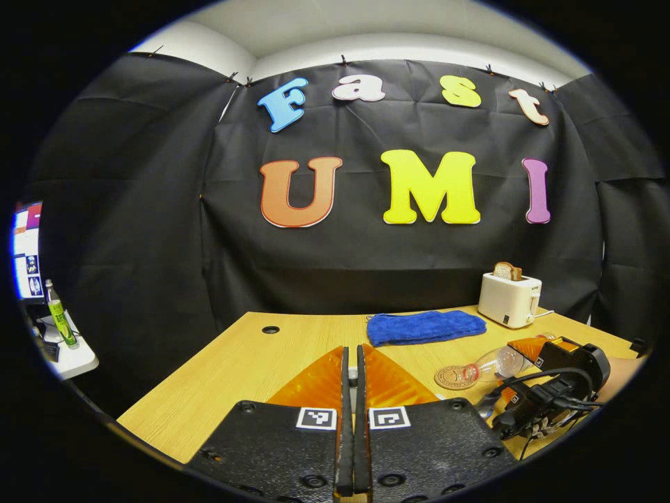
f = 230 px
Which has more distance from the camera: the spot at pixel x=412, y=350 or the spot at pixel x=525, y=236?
The spot at pixel x=525, y=236.
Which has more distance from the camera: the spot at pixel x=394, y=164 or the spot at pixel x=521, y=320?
The spot at pixel x=394, y=164.
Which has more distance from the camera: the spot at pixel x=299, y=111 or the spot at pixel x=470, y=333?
The spot at pixel x=299, y=111.
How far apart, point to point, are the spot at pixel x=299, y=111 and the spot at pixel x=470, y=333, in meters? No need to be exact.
1.09 m.
